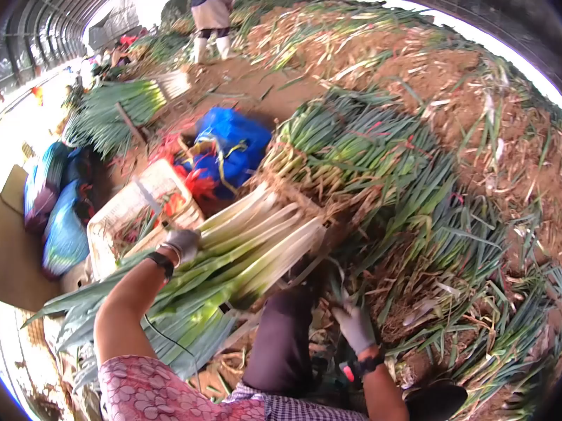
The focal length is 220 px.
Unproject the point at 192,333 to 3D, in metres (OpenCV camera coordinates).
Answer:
(-0.191, 0.268, 0.383)

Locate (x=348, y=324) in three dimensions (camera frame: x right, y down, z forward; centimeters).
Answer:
(14.4, 24.7, 40.1)

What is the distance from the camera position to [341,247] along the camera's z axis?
2.709 ft

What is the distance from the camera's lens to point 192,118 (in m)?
1.436

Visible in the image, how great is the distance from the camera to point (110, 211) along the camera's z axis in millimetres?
755

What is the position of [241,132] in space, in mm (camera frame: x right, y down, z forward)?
(-215, -424, 1101)

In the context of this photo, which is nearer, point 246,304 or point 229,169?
point 246,304

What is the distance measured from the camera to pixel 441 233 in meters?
0.749

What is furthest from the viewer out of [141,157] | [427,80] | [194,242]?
[141,157]

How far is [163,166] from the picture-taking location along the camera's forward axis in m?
0.848

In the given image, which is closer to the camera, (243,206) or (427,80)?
(243,206)

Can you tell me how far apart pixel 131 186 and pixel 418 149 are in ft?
4.488

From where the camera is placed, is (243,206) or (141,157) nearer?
(243,206)

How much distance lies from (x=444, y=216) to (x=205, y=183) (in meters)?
1.114

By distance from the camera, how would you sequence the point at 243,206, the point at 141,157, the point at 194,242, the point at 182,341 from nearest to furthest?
1. the point at 182,341
2. the point at 194,242
3. the point at 243,206
4. the point at 141,157

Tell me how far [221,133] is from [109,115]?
1.027 meters

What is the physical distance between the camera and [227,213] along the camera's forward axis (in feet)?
2.006

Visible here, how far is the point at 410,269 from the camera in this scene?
71.8 cm

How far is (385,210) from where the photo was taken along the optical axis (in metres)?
0.899

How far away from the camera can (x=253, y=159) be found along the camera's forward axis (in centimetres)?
104.5

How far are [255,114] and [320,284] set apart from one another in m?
1.127

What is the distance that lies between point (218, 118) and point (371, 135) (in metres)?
0.856

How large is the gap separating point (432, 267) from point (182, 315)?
896mm
